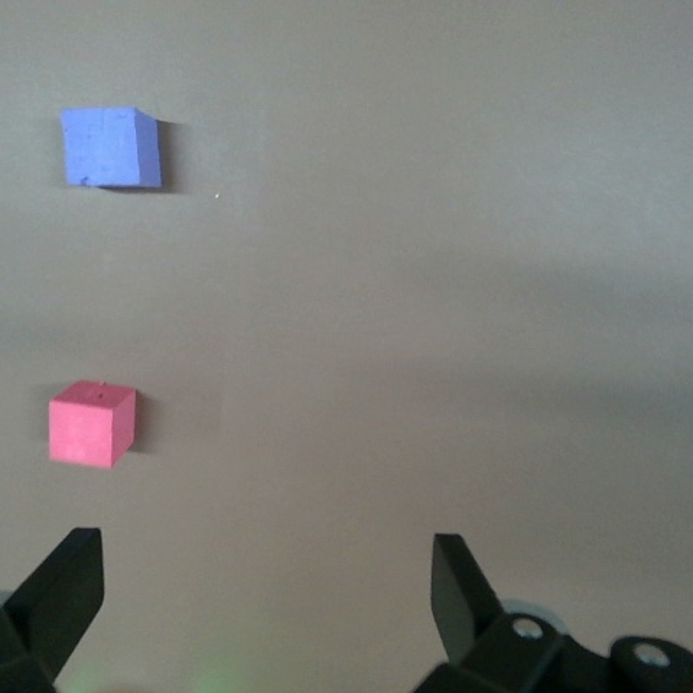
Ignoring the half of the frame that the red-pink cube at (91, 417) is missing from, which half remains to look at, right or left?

Left

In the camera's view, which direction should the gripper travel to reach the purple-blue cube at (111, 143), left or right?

Left

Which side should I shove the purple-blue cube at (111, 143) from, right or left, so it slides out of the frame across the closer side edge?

Right

